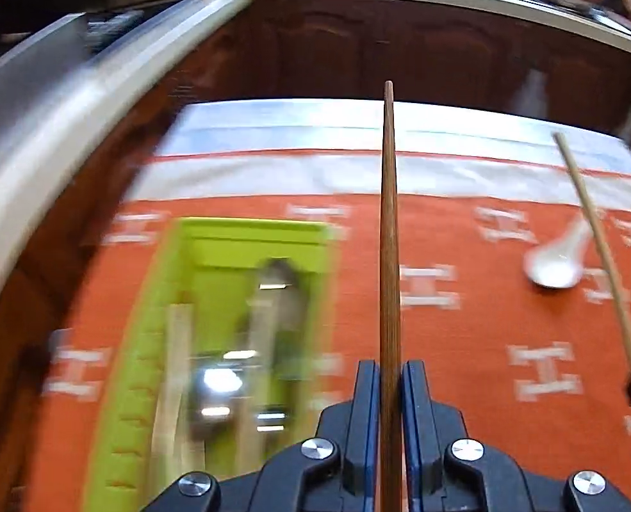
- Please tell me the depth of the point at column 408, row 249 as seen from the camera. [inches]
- approximately 12.5 inches
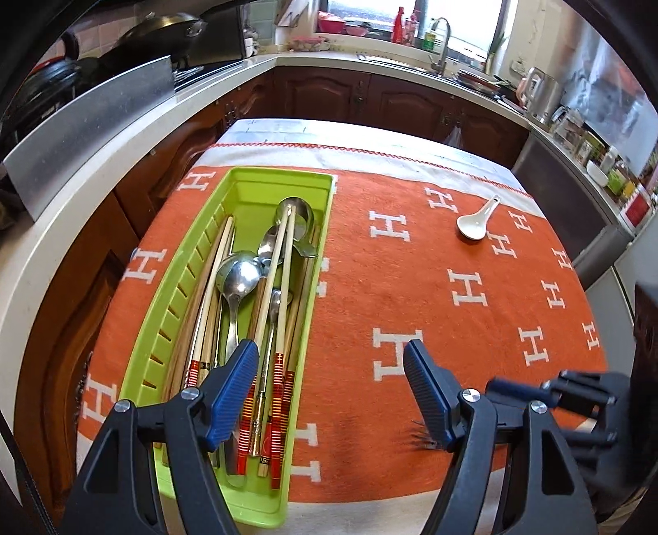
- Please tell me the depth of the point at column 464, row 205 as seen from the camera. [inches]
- approximately 13.0 inches
